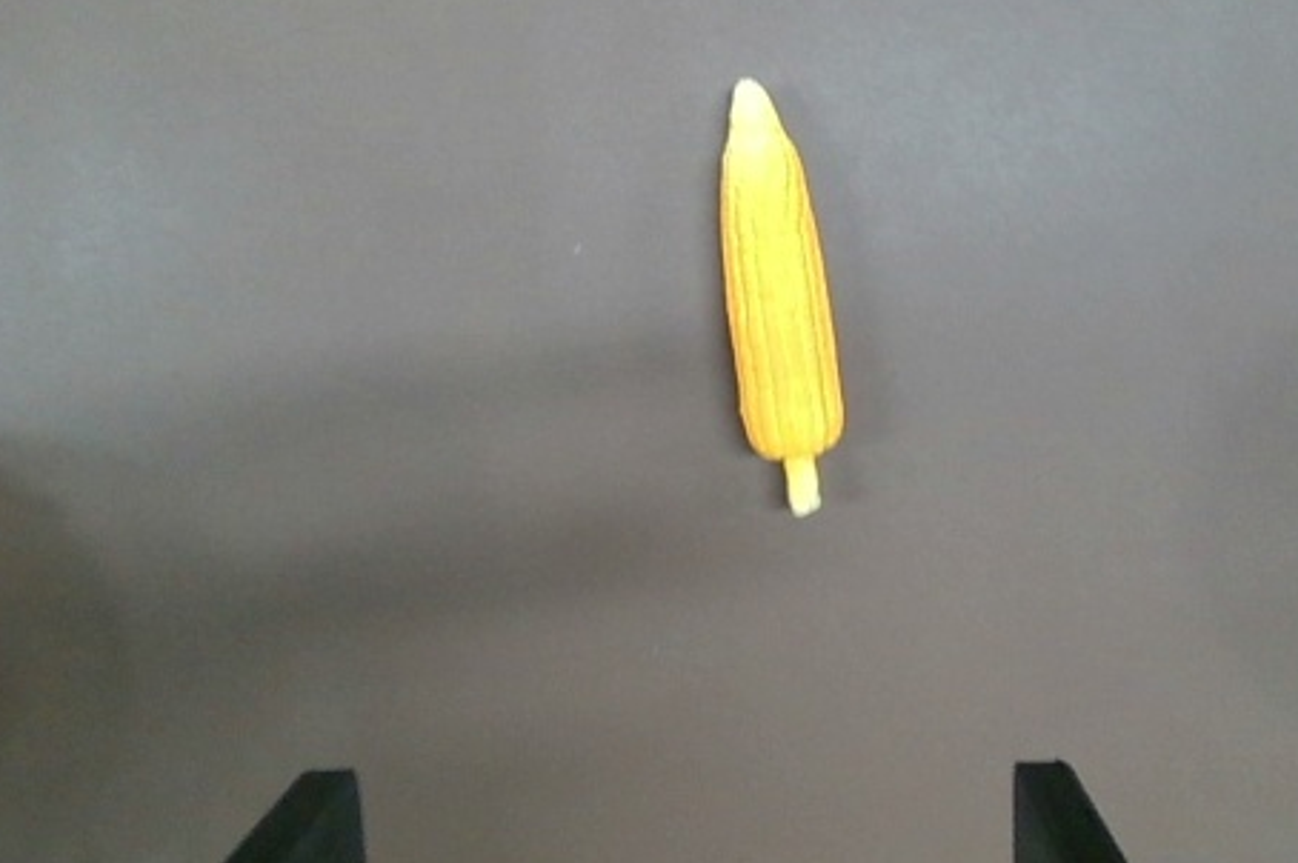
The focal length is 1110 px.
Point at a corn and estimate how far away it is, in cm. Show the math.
Pixel: (779, 312)
Edge pixels: (747, 80), (807, 513)
Span in the image = √((807 − 747)² + (513 − 80)²) = 437 px
Real span ≈ 21.4 cm
Depth = focal length × real span ÷ span in the image = 1110 × 21.4 ÷ 437 = 54.4 cm
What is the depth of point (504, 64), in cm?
54.5
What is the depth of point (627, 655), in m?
0.590
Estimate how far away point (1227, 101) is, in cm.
54.6
